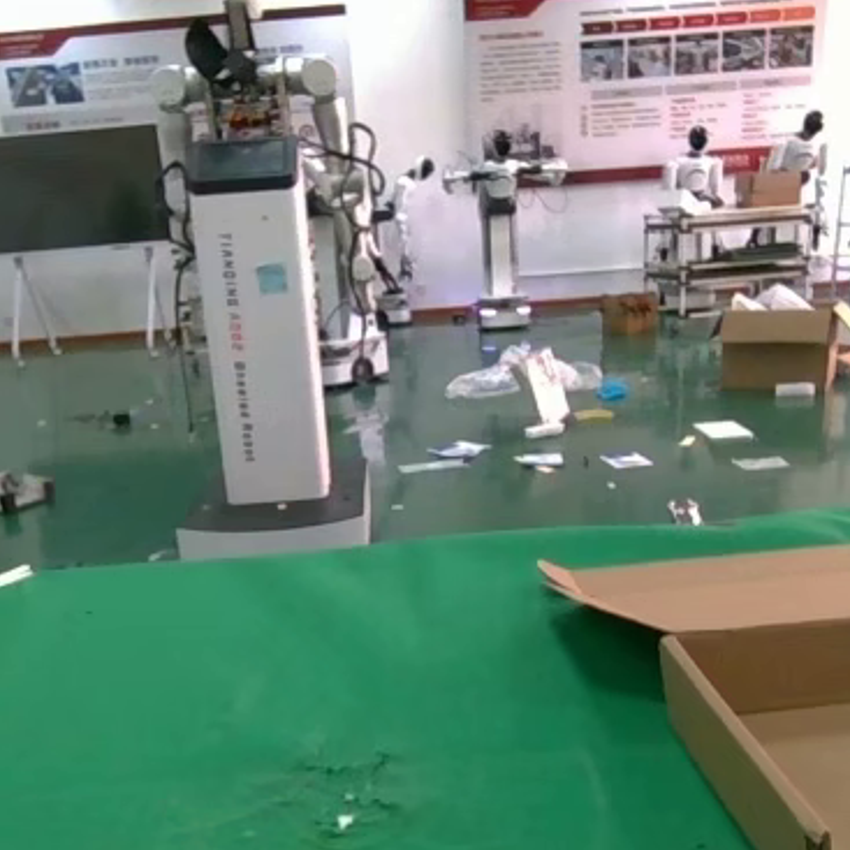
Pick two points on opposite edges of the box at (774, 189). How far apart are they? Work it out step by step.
Physical size ≈ 36.8 cm
Edge pixels: (737, 189), (800, 189)
Size in the image = 800 − 737 = 63 px
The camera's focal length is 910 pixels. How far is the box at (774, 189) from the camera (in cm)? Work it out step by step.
Distance from the camera = focal length × physical size ÷ size in the image = 910 × 36.8 ÷ 63 = 531.6 cm
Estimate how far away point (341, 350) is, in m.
4.776
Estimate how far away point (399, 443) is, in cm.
389.4
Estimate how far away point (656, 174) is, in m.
6.186
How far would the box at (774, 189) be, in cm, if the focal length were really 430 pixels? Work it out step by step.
Distance from the camera = focal length × physical size ÷ size in the image = 430 × 36.8 ÷ 63 = 251.2 cm
